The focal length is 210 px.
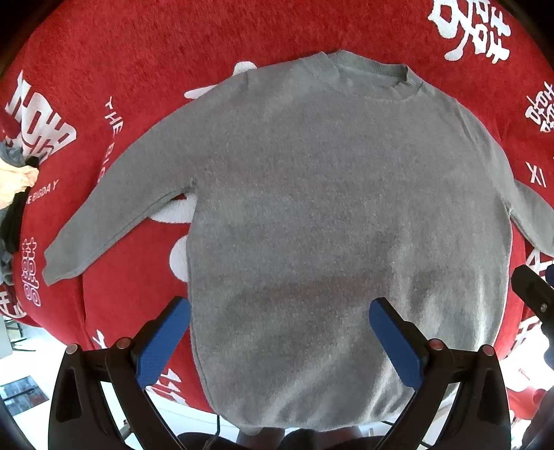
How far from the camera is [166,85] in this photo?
24.2 cm

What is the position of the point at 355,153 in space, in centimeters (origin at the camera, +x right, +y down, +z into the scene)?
(8.3, -8.7, 20.4)

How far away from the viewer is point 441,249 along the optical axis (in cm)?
17.1

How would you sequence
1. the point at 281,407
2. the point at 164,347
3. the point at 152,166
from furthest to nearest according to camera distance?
the point at 152,166, the point at 281,407, the point at 164,347

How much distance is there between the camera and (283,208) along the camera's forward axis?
19.8cm

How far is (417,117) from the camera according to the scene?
0.205m

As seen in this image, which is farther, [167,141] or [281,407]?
[167,141]

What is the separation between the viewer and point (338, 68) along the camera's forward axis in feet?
0.700

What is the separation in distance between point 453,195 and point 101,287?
481 millimetres

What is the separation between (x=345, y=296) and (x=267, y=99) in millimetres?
235

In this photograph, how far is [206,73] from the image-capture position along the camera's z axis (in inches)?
9.33

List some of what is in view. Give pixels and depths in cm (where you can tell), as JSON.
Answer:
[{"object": "red blanket", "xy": [145, 69]}, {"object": "gray sweater", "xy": [346, 222], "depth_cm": 18.9}]

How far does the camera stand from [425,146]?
0.198 m

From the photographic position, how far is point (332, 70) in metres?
0.214

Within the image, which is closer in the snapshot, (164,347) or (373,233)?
(164,347)

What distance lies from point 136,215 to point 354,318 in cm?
26.7

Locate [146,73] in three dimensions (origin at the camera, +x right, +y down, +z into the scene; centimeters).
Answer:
(-20.1, -25.1, 21.1)

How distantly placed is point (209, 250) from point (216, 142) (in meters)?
0.123
